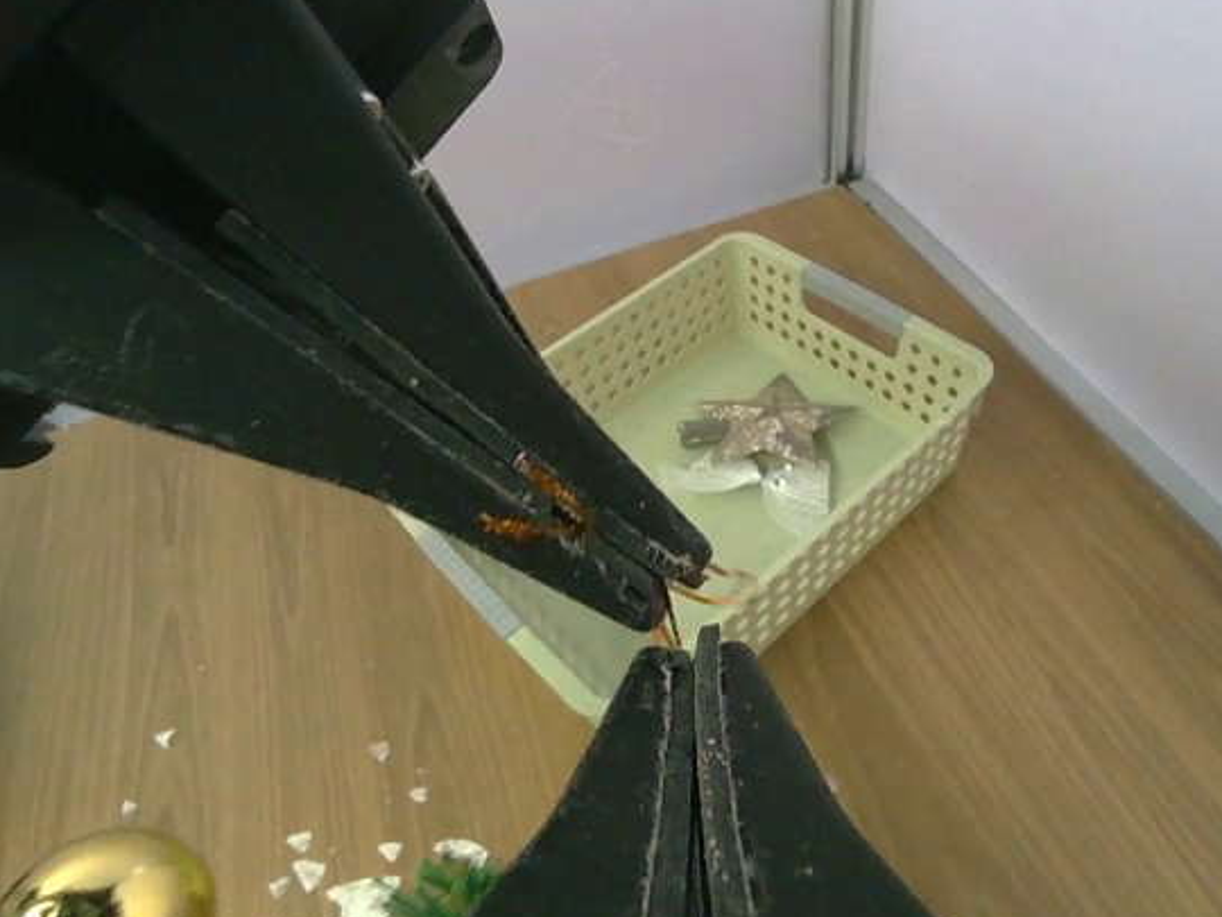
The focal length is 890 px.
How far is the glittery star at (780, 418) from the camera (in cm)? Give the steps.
Real size ≈ 7.8 cm
Edges: (715, 416), (838, 420)
Apparent size = √((838 − 715)² + (420 − 416)²) = 123 px
Distance = focal length × real size / apparent size = 890 × 7.8 / 123 = 56.4 cm
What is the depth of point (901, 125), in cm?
73.7
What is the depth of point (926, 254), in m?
0.720
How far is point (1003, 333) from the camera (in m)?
0.634
